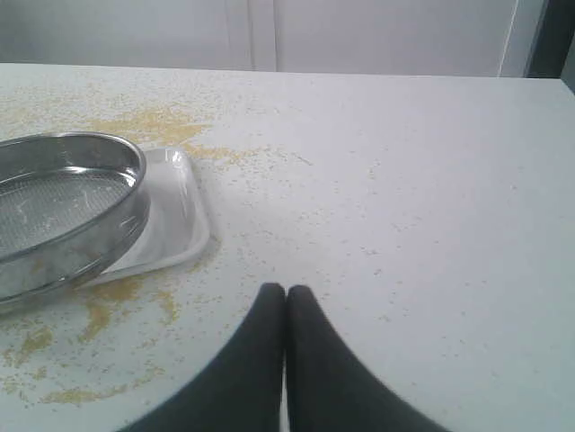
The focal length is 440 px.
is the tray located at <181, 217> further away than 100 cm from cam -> No.
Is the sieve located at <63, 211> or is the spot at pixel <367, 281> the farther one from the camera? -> The sieve located at <63, 211>.
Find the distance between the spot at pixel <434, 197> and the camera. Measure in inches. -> About 16.9 in.
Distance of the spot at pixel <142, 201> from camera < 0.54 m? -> Yes.
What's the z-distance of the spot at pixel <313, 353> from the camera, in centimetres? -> About 8.3 cm.
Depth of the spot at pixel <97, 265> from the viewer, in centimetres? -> About 33.3 cm.
